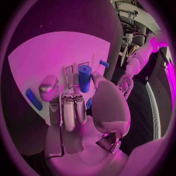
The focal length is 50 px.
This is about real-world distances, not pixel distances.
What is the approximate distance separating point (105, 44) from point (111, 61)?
0.217 meters

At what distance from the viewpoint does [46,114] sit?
114 mm

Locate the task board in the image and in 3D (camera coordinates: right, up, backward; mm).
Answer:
[47,58], at (-80, 48, -75)

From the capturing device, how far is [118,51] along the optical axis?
0.443 metres

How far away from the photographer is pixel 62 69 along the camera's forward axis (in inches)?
4.44

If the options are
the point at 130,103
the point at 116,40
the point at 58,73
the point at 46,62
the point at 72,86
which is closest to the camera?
the point at 46,62

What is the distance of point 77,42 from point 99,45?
0.366 feet

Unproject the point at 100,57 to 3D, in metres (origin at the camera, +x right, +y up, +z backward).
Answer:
(0.066, 0.115, -0.216)

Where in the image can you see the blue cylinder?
(85, 77)

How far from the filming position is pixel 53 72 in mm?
96

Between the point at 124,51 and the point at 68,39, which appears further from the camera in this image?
the point at 124,51

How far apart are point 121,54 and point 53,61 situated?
1579 mm

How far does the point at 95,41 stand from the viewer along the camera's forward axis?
0.497 feet

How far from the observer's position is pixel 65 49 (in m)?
0.095

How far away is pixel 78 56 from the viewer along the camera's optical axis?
0.133 m

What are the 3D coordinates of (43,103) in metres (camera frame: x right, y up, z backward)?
(-0.116, -0.034, -0.100)

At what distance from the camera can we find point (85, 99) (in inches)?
11.62
